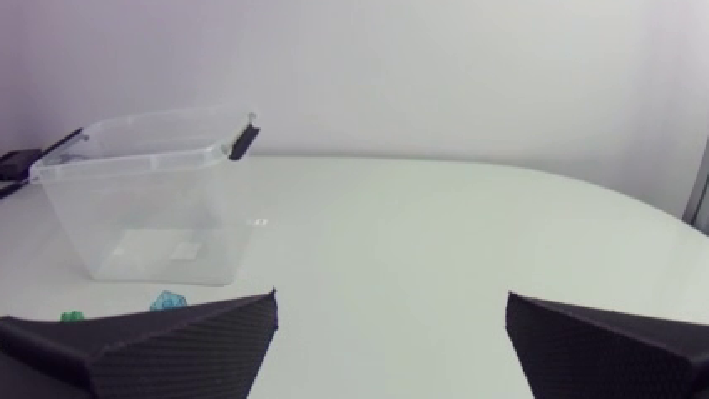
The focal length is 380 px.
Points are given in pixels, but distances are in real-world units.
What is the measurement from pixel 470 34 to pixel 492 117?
0.17m

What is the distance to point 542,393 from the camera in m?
0.07

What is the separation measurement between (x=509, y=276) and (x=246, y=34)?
65.2cm

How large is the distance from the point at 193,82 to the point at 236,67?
0.379 feet

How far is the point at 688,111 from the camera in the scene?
0.61m

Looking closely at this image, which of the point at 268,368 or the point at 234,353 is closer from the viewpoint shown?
the point at 234,353

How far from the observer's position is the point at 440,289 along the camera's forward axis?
1.373 ft

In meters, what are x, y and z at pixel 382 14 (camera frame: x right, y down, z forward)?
(0.045, -0.348, 0.652)

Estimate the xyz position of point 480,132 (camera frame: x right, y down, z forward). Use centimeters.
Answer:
(25.4, -13.7, 73.5)

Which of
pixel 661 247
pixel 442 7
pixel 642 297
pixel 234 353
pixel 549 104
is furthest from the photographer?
pixel 549 104

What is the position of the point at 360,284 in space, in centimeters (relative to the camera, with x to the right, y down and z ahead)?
(0.6, 9.8, 43.3)

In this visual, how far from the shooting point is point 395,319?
0.38 metres

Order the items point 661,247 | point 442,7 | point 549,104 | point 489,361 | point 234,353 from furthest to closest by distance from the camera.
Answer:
point 549,104 → point 442,7 → point 661,247 → point 489,361 → point 234,353

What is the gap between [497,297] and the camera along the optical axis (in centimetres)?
39.8

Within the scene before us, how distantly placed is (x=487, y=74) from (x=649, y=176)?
483 mm

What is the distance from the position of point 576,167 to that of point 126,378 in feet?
2.85

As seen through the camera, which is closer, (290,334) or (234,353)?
(234,353)

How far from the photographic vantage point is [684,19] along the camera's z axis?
1.705 ft

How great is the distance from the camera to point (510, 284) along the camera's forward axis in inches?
16.40

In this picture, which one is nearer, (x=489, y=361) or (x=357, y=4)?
(x=489, y=361)

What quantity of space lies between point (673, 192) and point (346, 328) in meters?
0.89

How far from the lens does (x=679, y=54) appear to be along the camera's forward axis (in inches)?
22.09

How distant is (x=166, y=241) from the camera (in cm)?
40.3
